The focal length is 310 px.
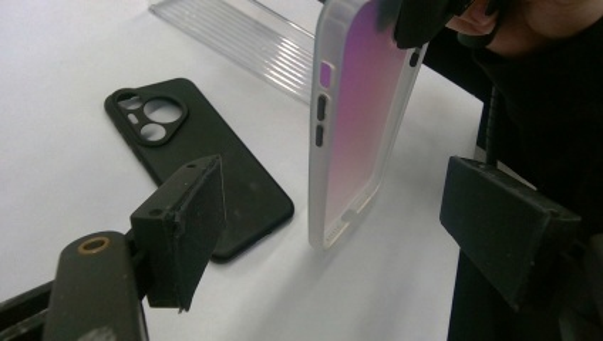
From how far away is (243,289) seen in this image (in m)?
0.205

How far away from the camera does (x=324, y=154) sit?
12.4cm

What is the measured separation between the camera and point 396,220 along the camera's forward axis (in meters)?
0.283

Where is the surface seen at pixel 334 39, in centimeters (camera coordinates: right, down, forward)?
(1.0, -4.0, 9.4)

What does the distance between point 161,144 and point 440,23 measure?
20.0cm

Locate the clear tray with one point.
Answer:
(243,34)

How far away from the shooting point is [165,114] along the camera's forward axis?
25.8 centimetres

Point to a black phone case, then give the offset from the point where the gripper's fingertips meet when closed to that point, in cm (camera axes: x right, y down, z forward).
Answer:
(232, 151), offset (-6.6, -1.8, 14.1)

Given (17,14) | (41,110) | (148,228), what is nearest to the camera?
(148,228)

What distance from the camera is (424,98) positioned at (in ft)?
1.377

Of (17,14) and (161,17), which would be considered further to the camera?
(161,17)

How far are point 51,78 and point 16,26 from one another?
6.9cm

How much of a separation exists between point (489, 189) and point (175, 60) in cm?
30.9

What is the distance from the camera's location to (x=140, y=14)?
32.4 cm

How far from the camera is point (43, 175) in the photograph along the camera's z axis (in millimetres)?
203

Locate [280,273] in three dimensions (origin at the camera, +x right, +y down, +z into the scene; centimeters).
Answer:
(-1.5, 7.3, 21.9)

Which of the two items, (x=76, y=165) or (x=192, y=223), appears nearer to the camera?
(x=192, y=223)

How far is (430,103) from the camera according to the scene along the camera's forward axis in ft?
1.375

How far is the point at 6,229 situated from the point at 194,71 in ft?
0.634
